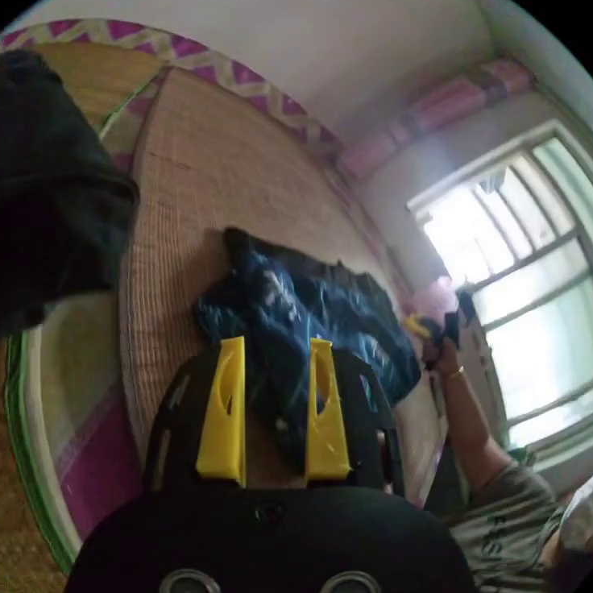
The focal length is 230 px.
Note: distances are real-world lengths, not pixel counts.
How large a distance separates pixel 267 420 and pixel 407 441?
0.450 metres

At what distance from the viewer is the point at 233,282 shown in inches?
10.16

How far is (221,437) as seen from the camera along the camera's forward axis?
0.061 meters

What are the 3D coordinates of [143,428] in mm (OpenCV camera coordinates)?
(-117, 96, 128)

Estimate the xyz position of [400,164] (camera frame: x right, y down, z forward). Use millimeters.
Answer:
(788, -1018, 1513)

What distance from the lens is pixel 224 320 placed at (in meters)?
0.218

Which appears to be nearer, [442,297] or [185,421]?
[185,421]

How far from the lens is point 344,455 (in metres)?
0.058

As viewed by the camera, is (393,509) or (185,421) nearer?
(393,509)

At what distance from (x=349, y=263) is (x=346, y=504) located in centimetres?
69.5

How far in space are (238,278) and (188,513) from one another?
0.243 meters

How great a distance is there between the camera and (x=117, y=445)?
112 mm

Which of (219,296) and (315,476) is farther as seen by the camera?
(219,296)

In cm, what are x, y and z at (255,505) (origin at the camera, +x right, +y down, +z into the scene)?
(-0.9, 4.9, 3.8)

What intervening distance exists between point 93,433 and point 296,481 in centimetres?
21.3

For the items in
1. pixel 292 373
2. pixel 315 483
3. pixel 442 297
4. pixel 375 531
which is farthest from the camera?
pixel 442 297

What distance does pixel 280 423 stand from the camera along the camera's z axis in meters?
0.202

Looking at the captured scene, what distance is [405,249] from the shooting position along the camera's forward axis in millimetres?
1507

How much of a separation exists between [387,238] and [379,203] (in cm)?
28.5

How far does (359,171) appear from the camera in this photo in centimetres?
163.0

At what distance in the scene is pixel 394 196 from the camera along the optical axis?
154.5cm

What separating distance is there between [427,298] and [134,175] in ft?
3.915

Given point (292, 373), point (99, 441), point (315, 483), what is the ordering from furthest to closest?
1. point (292, 373)
2. point (99, 441)
3. point (315, 483)
